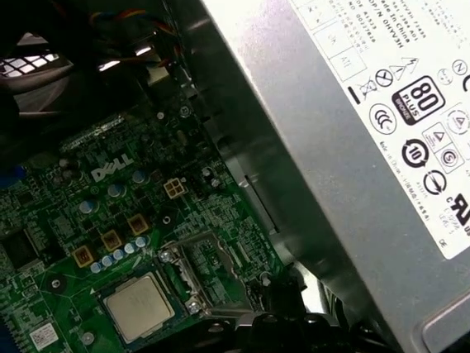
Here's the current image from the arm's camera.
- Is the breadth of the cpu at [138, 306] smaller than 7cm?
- yes
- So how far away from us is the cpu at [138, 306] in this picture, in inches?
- approximately 7.6in
